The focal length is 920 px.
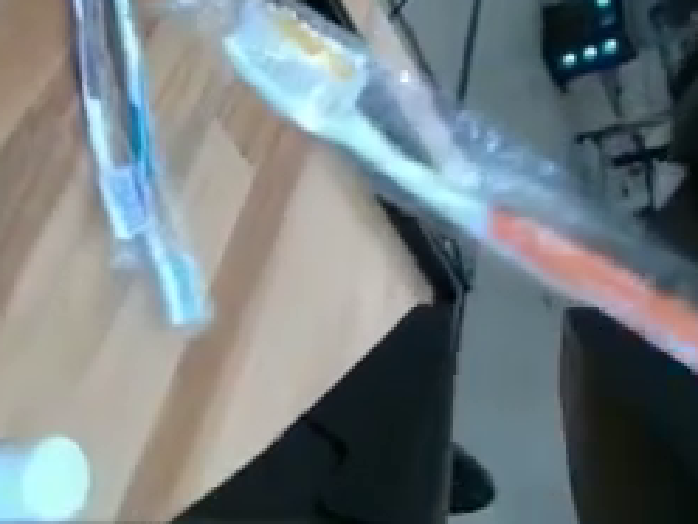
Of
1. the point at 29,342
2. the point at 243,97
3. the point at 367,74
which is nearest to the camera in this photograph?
the point at 367,74

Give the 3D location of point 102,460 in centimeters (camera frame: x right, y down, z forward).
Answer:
(-10.0, 8.0, 39.0)

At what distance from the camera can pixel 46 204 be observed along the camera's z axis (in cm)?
38.7

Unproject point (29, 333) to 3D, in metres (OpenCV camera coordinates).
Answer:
(-0.123, 0.027, 0.367)

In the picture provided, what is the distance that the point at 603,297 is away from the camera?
0.17 metres

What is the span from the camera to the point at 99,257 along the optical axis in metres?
0.41

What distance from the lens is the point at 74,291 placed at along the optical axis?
0.39m

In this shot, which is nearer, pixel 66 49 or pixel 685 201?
pixel 685 201

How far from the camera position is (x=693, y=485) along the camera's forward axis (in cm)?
6.6

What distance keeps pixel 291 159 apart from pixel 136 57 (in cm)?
14.9

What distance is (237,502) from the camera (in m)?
0.06

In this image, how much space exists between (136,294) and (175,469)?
8.0 cm

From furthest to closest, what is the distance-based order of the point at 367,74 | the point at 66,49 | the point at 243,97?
the point at 243,97
the point at 66,49
the point at 367,74

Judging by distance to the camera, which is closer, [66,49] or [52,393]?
[52,393]

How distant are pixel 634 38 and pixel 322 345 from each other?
5.02 meters

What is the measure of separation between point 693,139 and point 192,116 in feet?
1.07

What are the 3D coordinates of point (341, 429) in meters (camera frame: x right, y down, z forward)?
(0.000, 0.013, 0.074)

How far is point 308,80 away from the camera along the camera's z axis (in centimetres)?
17.9

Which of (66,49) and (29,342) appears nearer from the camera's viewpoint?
(29,342)

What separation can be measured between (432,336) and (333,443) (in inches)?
1.03

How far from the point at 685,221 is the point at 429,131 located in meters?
0.07

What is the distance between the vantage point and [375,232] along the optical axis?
66.1 centimetres

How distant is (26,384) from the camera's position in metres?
0.36
